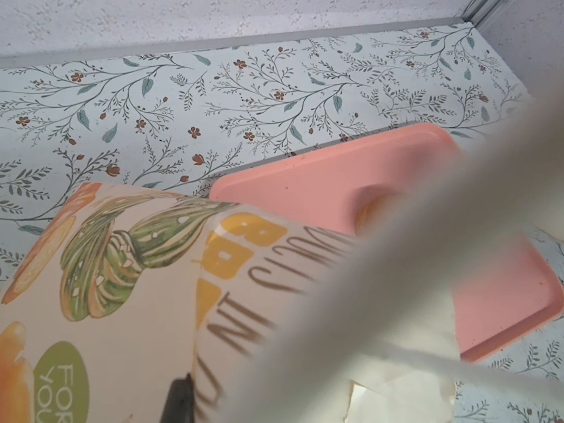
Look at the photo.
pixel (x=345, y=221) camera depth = 0.45 m.
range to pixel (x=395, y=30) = 0.68 m.
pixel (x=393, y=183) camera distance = 0.51 m.
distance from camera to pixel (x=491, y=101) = 0.67 m.
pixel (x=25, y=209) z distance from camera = 0.31 m.
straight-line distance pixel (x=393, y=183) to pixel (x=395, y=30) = 0.32 m.
